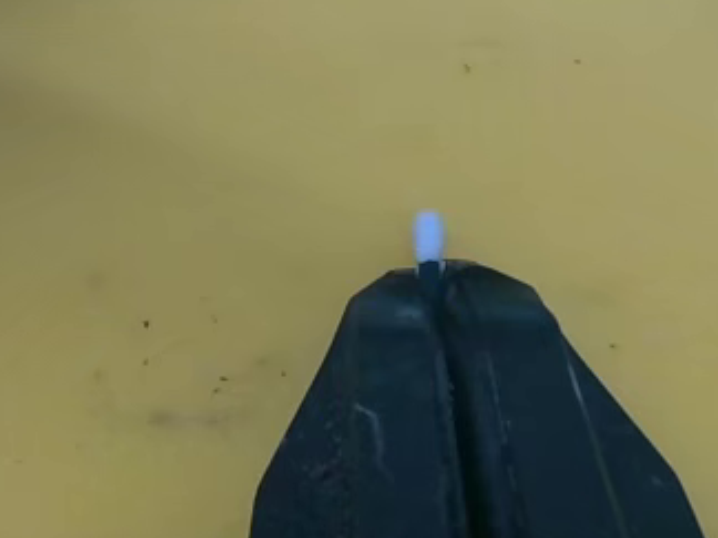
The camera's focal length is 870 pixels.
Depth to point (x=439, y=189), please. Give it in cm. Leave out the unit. 11.9
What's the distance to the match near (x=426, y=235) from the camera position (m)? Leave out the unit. 0.113
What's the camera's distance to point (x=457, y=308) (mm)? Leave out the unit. 86
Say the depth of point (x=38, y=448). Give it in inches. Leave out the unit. 3.7
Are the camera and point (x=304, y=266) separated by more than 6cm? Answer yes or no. Yes.
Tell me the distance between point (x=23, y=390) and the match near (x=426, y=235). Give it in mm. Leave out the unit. 52
